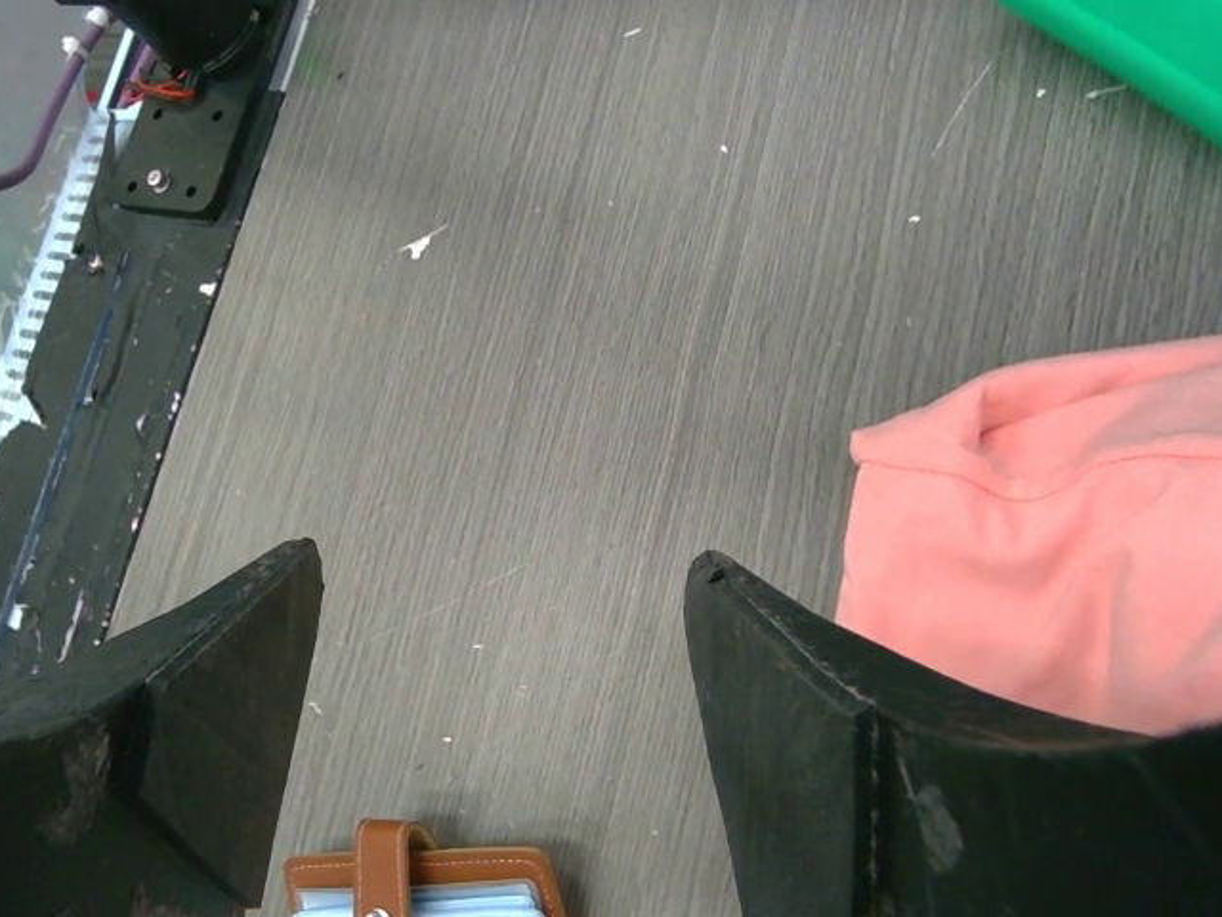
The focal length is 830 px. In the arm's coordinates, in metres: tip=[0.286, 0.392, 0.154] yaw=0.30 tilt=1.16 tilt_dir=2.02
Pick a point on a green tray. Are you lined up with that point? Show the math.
Green tray: at (1219, 58)
Going straight down, the gripper lands at: (638, 623)
Error right in the image: about 0.173 m
Error up in the image: about 0.145 m
Image right, in the arm's axes = (cos(yaw), sin(yaw)) = (cos(0.30), sin(0.30)) = (0.955, 0.296)
Image up, in the arm's axes = (-sin(yaw), cos(yaw)) = (-0.296, 0.955)
Move = error right * image right + error up * image up = 0.173 * (0.955, 0.296) + 0.145 * (-0.296, 0.955) = (0.122, 0.190) m
Target = tip + move = (0.286, 0.392) + (0.122, 0.190) = (0.408, 0.582) m
Distance to move = sqrt(0.122^2 + 0.190^2) = 0.226 m
Lined up (within 0.02 m)? 0.226 >= 0.02, so no
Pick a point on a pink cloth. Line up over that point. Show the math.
Pink cloth: at (1089, 539)
Going straight down, the gripper lands at: (638, 623)
Error right in the image: about 0.124 m
Error up in the image: about 0.015 m
Image right, in the arm's axes = (cos(yaw), sin(yaw)) = (cos(0.30), sin(0.30)) = (0.955, 0.296)
Image up, in the arm's axes = (-sin(yaw), cos(yaw)) = (-0.296, 0.955)
Move = error right * image right + error up * image up = 0.124 * (0.955, 0.296) + 0.015 * (-0.296, 0.955) = (0.114, 0.051) m
Target = tip + move = (0.286, 0.392) + (0.114, 0.051) = (0.400, 0.443) m
Distance to move = sqrt(0.114^2 + 0.051^2) = 0.125 m
Lined up before the move (within 0.02 m)? 0.125 >= 0.02, so no
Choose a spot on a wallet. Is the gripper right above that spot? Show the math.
Wallet: at (398, 877)
Going straight down, the gripper lands at: (638, 623)
Error right in the image: about -0.075 m
Error up in the image: about -0.079 m
Image right, in the arm's axes = (cos(yaw), sin(yaw)) = (cos(0.30), sin(0.30)) = (0.955, 0.296)
Image up, in the arm's axes = (-sin(yaw), cos(yaw)) = (-0.296, 0.955)
Move = error right * image right + error up * image up = -0.075 * (0.955, 0.296) + (-0.079) * (-0.296, 0.955) = (-0.048, -0.098) m
Target = tip + move = (0.286, 0.392) + (-0.048, -0.098) = (0.238, 0.294) m
Distance to move = sqrt((-0.048)^2 + (-0.098)^2) = 0.109 m
Lined up (within 0.02 m)? 0.109 >= 0.02, so no
